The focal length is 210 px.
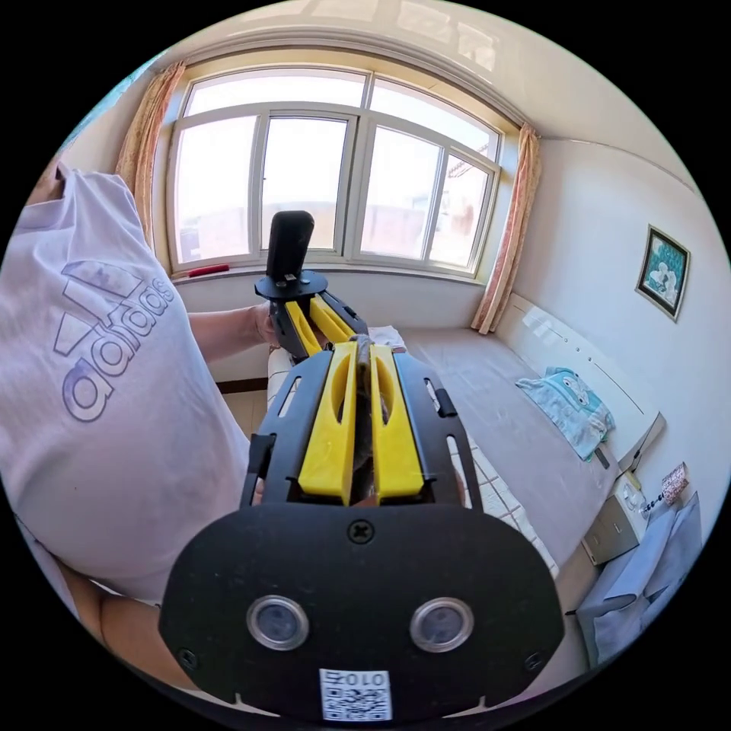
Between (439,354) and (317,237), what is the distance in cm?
127.5

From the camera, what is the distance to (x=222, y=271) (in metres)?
1.196

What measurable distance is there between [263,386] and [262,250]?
1.118 m

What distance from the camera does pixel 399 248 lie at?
160.1 centimetres

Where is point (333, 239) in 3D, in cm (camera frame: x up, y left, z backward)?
(99.8, 24.7, -141.6)

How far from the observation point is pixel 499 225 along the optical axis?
4.931ft

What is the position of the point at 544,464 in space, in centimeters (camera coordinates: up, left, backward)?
(-50.3, -97.2, -84.1)

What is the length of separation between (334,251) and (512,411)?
167.3cm

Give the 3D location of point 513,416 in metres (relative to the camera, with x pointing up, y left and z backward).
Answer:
(-0.277, -0.915, -1.114)

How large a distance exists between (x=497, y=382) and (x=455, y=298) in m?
0.860

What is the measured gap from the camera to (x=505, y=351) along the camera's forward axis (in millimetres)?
1772

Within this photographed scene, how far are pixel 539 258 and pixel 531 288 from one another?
31.6 centimetres

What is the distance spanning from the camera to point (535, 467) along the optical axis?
82.8cm

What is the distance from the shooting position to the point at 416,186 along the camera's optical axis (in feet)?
4.232

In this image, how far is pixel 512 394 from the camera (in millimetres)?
1287

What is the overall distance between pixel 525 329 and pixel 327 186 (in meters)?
2.089

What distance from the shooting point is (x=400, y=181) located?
1238 millimetres

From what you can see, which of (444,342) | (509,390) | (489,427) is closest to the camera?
(489,427)

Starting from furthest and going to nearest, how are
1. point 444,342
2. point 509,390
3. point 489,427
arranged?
point 444,342 > point 509,390 > point 489,427

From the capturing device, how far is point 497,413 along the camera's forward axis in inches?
44.19

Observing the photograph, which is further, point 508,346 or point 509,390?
point 508,346

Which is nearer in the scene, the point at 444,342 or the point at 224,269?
the point at 224,269
